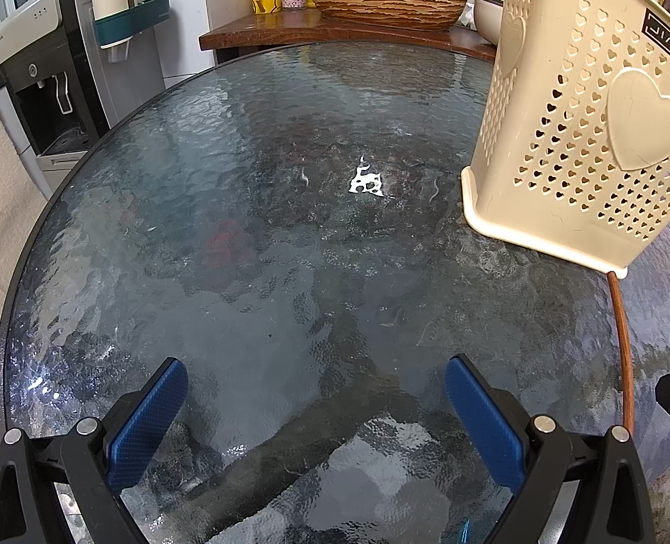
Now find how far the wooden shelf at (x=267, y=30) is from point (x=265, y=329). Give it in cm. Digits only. 63.7
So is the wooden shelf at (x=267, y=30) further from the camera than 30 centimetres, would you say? yes
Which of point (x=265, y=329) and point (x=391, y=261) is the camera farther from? point (x=391, y=261)
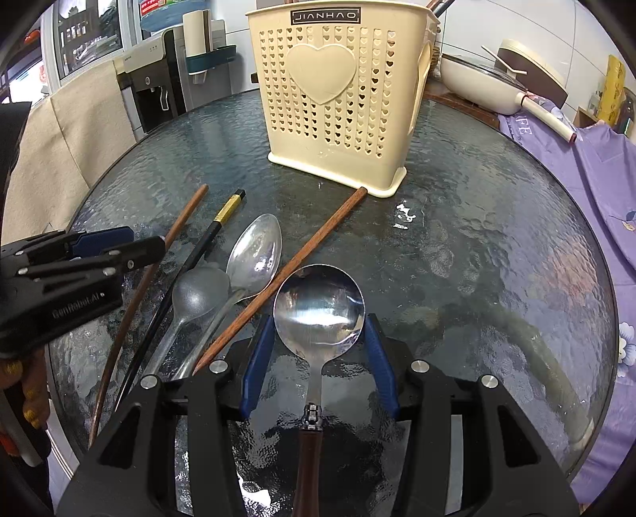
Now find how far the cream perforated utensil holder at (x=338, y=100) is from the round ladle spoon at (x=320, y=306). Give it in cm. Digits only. 14.5
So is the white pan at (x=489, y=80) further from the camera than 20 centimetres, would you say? yes
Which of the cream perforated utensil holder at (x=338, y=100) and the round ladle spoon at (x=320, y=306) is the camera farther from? cream perforated utensil holder
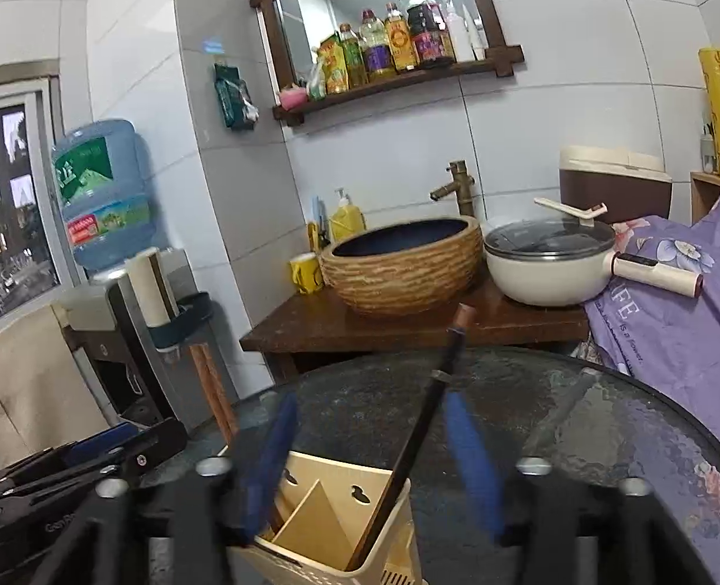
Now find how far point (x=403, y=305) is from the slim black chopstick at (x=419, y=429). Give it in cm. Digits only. 57.5
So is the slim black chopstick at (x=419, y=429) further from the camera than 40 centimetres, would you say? no
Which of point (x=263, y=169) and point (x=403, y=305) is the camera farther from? point (x=263, y=169)
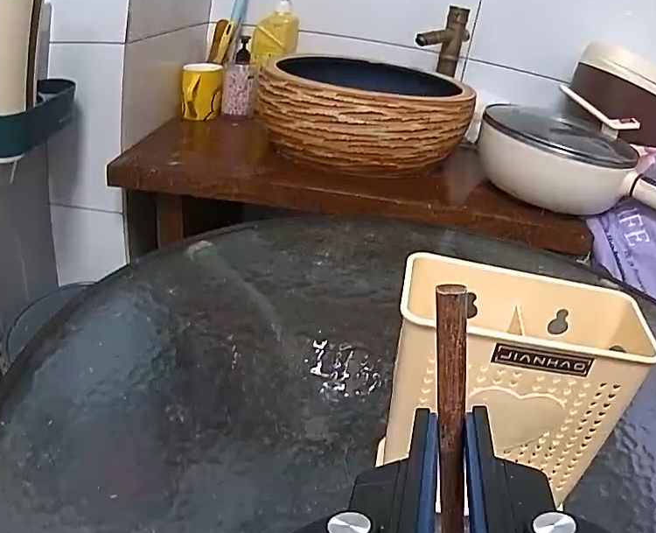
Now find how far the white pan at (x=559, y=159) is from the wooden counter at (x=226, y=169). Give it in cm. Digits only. 51.2
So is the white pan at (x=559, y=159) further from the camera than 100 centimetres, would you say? no
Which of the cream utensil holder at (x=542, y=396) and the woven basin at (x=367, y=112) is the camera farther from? woven basin
